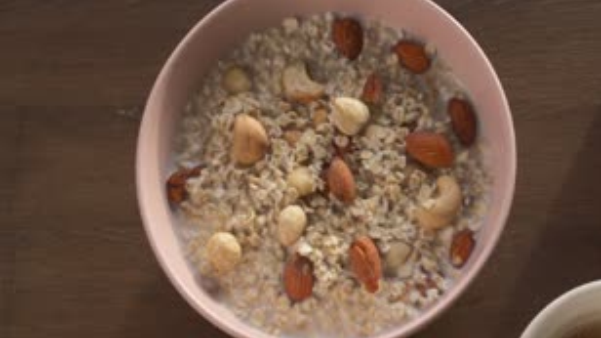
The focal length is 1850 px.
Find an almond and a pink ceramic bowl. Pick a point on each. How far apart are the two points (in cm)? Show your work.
Almond: pixel (365, 262), depth ≈ 73.6 cm
Pink ceramic bowl: pixel (270, 14), depth ≈ 75.7 cm
Difference in the image plane ≈ 10.9 cm
Depth difference = 75.7 - 73.6 = 2.1 cm
Straight-line distance = √(difference in the image plane² + depth difference²) = √(10.9² + 2.1²) = 11.1 cm
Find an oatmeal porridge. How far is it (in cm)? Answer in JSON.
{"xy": [330, 178], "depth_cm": 74.5}
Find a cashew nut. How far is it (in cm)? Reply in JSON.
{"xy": [441, 206], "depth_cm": 73.9}
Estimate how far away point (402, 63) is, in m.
0.759
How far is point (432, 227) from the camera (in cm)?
74.4
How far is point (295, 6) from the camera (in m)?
0.758
